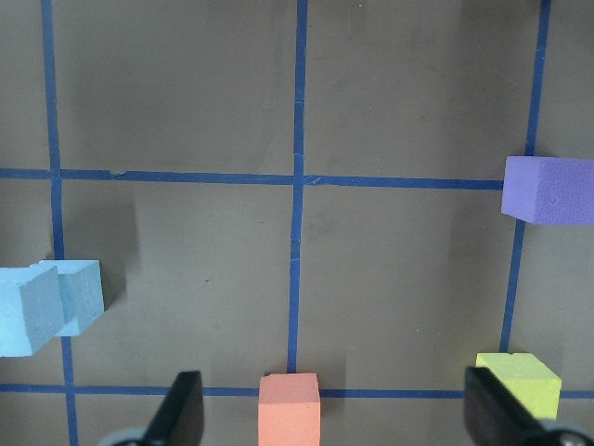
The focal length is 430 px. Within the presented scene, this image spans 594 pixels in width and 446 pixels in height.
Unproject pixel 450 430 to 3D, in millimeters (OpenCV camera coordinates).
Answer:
(176, 240, 499)

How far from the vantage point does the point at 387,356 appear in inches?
18.91

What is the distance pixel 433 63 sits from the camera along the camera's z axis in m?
0.425

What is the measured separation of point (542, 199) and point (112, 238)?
41.8 cm

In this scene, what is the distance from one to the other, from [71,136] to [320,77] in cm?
25.3

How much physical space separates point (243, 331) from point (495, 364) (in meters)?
0.270

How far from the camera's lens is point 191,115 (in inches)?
16.85

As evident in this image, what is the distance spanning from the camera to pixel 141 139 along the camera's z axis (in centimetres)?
43.1

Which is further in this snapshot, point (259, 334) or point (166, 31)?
point (259, 334)

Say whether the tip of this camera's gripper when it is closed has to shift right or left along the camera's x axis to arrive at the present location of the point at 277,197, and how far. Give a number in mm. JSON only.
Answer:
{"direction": "left", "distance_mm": 34}

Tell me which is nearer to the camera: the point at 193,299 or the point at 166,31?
the point at 166,31

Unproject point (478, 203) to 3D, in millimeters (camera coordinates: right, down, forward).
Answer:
(188, -20, 452)

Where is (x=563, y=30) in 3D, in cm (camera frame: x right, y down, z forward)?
(26.1, -19.0, 42.2)

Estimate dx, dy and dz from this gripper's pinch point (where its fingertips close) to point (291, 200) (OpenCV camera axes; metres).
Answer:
(-0.019, -0.081, 0.286)

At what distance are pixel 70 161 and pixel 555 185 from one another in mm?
462

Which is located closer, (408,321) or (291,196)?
(291,196)

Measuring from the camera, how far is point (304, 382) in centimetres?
46.3

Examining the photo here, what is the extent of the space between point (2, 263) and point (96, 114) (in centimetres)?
18.8

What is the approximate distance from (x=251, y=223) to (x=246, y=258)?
3.8cm

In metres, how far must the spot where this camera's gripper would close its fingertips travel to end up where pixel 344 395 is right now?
0.357

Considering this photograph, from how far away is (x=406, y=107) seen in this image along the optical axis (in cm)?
43.2

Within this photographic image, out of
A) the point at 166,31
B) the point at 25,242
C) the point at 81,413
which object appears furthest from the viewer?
the point at 81,413

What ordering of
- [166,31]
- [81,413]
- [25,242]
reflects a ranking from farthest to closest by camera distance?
1. [81,413]
2. [25,242]
3. [166,31]

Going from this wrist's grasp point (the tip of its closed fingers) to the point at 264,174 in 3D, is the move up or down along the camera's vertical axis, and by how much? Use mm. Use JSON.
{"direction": "up", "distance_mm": 107}

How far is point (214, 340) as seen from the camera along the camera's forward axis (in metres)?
0.472

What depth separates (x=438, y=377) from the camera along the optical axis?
1.597 feet

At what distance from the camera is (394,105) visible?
1.416ft
